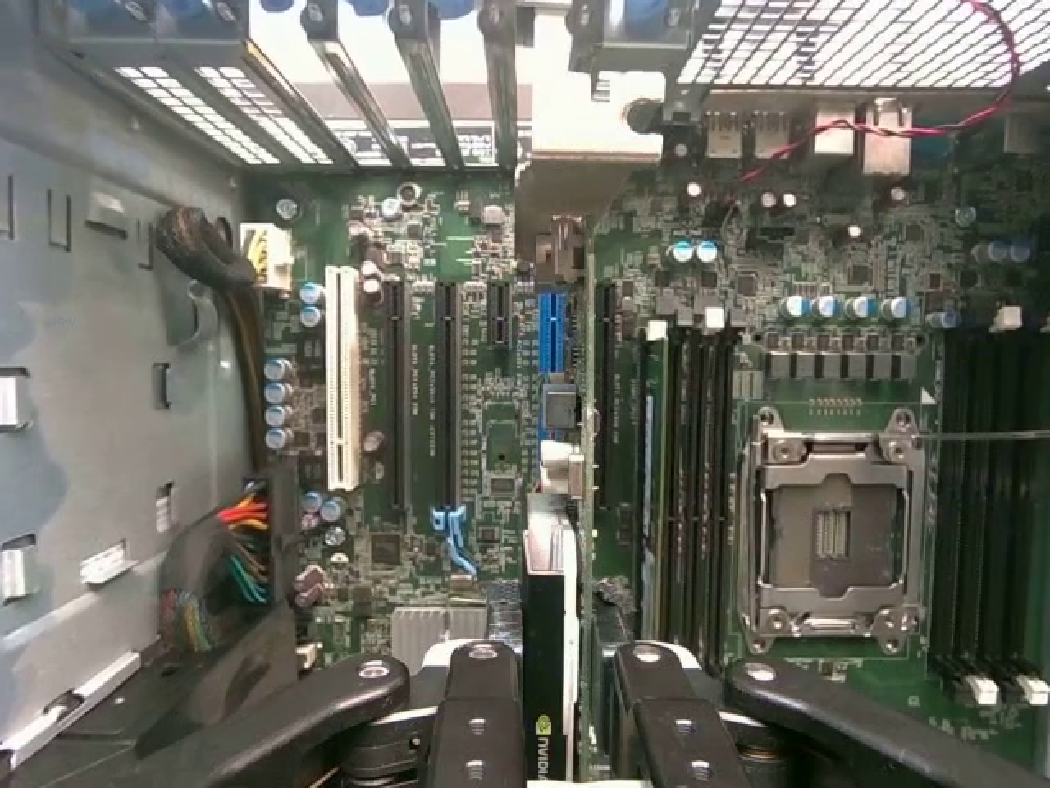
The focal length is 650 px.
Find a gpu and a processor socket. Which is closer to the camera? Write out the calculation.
Gpu: at (548, 739), depth ≈ 11.7 cm
Processor socket: at (827, 526), depth ≈ 26.2 cm
Compare the depths: 11.7 < 26.2
Closer to the camera: gpu
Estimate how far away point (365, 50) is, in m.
0.155
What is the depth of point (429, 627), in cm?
26.1
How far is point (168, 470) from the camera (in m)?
0.205
